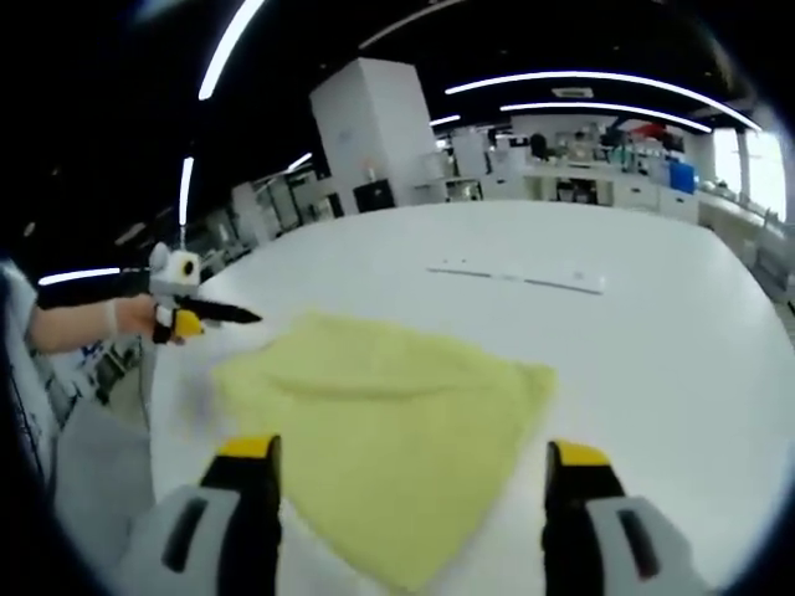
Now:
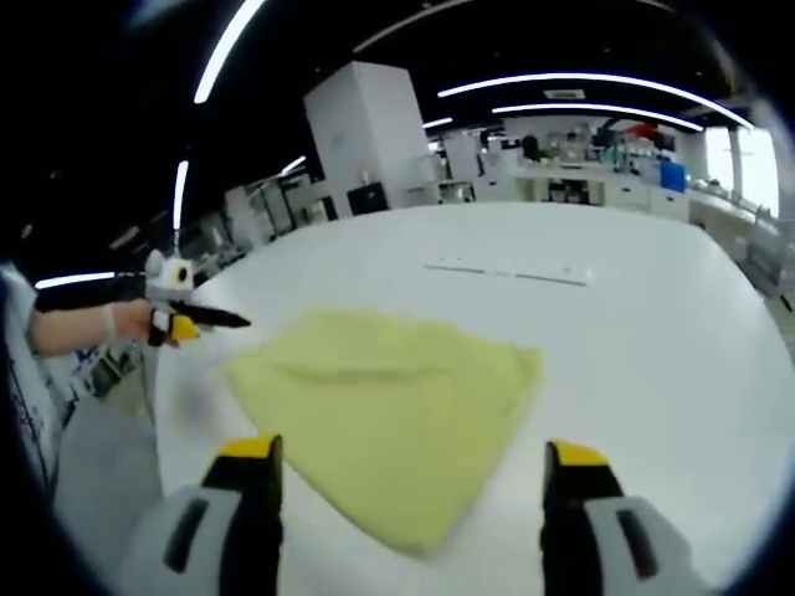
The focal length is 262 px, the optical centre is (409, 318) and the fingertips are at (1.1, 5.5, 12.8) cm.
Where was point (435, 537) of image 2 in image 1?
[430, 574]
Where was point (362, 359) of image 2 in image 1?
[358, 373]
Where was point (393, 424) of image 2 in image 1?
[388, 450]
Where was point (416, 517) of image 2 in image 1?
[411, 554]
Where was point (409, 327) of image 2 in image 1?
[409, 338]
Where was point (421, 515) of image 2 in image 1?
[416, 553]
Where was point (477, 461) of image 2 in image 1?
[478, 492]
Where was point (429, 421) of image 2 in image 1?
[426, 448]
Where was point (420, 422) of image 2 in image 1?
[417, 449]
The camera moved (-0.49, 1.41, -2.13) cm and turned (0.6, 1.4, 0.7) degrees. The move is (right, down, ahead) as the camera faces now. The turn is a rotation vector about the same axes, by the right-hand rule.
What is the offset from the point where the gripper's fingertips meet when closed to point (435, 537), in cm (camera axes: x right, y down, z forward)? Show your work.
Match in image 1: (430, 574)
Lens distortion: too large to triangulate
Depth ≈ 12.1 cm
Right of the camera ≈ 1.6 cm
Down from the camera ≈ 13.7 cm
From the fingertips = (right, down, depth) - fingertips = (1.6, 13.7, 12.1) - (1.1, 5.5, 12.8) = (0.5, 8.2, -0.7) cm
Would closing now pinch that exact spot? no
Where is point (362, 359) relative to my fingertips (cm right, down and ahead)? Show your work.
Match in image 1: (358, 373)
Lens distortion: small
With the camera's turn undone = (358, 373) rotated by (-0.6, -1.4, -0.7) degrees = (352, 377)
Parallax in y = 377 - 359 = 18 px
Pixels from centre = 377 - 318 = 59 px
Depth = (focal length · move down - pixels from centre · move ahead) / parallax = (262 · 1.41 - 59 · (-2.13)) / 18 = (369.42 - (-125.67)) / 18 = 495.09 / 18 = 27.5 cm
Right of the camera ≈ -5.1 cm
Down from the camera ≈ 4.4 cm
From the fingertips = (right, down, depth) - fingertips = (-5.1, 4.4, 27.5) - (1.1, 5.5, 12.8) = (-6.2, -1.1, 14.7) cm
Would closing now pinch that exact spot? no
